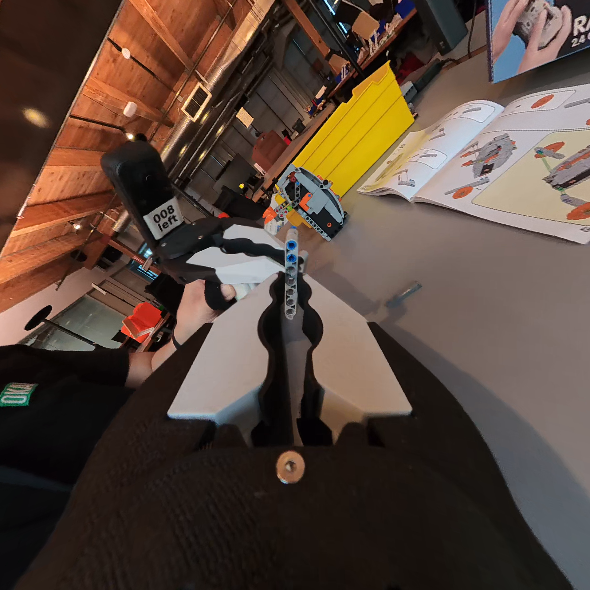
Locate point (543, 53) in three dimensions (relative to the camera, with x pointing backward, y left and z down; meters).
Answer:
(-0.215, -0.216, -0.209)

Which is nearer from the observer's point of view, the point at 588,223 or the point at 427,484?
the point at 427,484

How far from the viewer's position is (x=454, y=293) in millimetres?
175

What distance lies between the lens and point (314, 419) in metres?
0.20

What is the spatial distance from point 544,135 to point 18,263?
7.09 metres

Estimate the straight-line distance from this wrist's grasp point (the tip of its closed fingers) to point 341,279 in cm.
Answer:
16.7

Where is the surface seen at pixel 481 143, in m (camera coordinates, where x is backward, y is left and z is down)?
(-0.239, -0.180, -0.147)

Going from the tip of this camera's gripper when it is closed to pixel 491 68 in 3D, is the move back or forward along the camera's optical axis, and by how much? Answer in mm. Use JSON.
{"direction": "forward", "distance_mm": 106}

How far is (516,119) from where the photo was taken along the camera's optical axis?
0.730ft

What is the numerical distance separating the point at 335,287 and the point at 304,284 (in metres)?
0.19

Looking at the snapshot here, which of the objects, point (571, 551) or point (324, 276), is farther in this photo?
point (324, 276)

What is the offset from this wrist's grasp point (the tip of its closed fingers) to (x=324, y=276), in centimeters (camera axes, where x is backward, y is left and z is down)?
(-19.3, -4.3, -1.3)

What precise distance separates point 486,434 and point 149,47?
637.8cm

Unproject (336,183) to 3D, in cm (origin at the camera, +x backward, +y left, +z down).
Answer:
(-48.3, -8.2, -21.7)

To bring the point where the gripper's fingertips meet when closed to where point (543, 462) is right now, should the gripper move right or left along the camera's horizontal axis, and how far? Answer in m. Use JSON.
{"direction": "right", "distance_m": 0.101}

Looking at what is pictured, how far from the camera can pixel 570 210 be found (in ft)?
0.48

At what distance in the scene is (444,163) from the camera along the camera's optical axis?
10.92 inches

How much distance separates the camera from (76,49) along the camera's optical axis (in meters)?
2.07

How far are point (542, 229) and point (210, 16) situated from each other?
744.0 cm

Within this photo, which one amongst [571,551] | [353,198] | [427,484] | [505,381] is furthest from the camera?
[353,198]

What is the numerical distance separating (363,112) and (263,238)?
0.37m

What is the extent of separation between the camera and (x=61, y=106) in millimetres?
2251

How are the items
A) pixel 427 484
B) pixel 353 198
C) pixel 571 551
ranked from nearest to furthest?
pixel 427 484 → pixel 571 551 → pixel 353 198

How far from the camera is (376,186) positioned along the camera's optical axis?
36.4cm

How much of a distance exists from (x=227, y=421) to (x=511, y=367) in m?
0.14

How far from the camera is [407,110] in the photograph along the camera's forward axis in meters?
0.43

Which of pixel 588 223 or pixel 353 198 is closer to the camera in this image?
pixel 588 223
